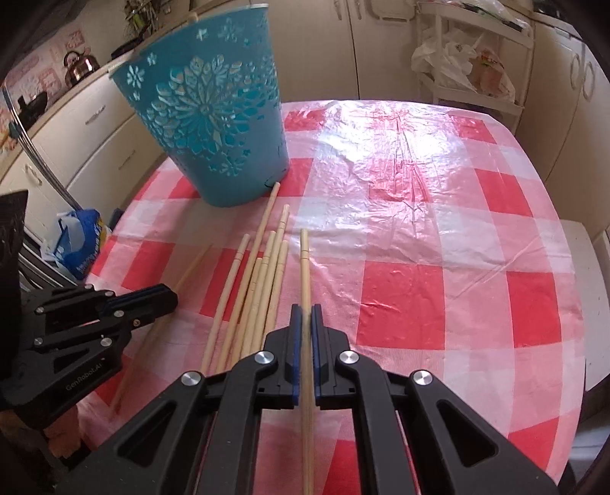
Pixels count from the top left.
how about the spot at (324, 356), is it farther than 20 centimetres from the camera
No.
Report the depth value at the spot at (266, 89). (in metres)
0.134
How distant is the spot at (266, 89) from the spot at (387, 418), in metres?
0.190
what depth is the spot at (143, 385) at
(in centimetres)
12.6
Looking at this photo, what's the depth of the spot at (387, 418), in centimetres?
5.0
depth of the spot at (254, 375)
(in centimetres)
6.8
